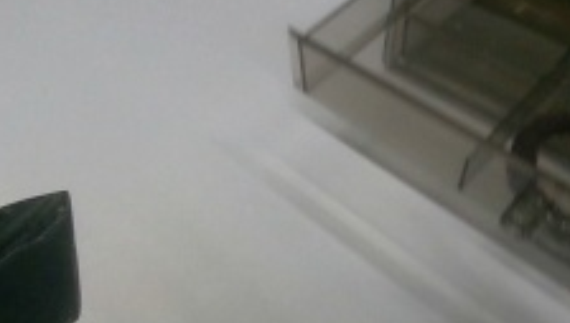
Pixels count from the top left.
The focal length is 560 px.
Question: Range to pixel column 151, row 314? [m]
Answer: 0.203 m

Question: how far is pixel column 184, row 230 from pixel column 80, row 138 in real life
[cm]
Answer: 7.8 cm

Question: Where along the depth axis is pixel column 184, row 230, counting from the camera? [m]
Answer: 0.226 m

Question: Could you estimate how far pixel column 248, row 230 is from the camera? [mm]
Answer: 224 mm

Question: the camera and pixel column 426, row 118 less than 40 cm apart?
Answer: yes

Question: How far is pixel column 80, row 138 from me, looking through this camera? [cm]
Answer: 26.4 cm

